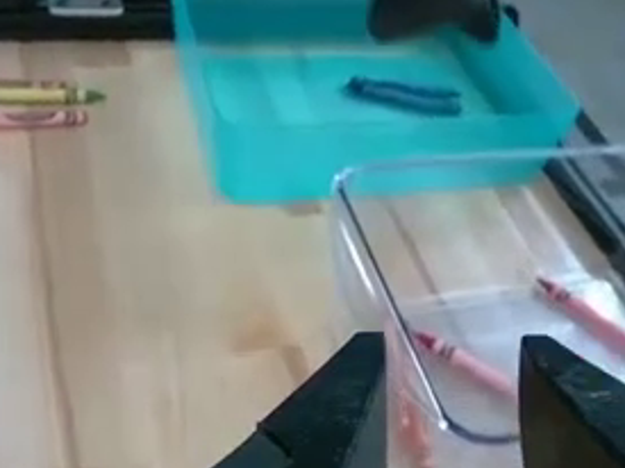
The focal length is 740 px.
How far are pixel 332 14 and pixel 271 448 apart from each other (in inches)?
22.39

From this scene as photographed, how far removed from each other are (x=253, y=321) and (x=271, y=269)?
0.041 meters

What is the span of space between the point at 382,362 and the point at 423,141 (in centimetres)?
39.2

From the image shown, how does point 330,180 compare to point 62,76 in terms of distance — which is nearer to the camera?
point 330,180

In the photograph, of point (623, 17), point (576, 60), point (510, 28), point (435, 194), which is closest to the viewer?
point (435, 194)

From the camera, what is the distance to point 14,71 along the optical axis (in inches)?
20.87

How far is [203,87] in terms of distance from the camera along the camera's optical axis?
17.98 inches

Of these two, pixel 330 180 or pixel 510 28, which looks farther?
pixel 510 28

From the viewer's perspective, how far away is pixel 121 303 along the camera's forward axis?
40.3 cm

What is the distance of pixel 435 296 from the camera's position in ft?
1.447

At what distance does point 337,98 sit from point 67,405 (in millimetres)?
312

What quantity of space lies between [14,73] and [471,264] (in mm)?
335

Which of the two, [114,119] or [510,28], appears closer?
[114,119]

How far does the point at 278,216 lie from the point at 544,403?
384mm

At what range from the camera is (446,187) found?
517 mm

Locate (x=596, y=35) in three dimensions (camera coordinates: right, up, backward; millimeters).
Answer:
(1054, 739, -2646)

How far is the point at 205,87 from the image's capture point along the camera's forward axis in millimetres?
446

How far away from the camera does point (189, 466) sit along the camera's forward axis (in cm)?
34.3

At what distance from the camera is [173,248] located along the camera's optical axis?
17.19 inches

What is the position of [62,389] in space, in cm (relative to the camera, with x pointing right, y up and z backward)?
(-11.7, -7.4, -36.2)

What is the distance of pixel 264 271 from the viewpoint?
43.4 cm

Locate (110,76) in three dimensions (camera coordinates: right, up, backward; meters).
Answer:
(-0.142, 0.112, -0.544)

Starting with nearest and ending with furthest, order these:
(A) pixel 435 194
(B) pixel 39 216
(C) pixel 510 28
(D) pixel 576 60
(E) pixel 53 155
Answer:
1. (B) pixel 39 216
2. (E) pixel 53 155
3. (A) pixel 435 194
4. (C) pixel 510 28
5. (D) pixel 576 60
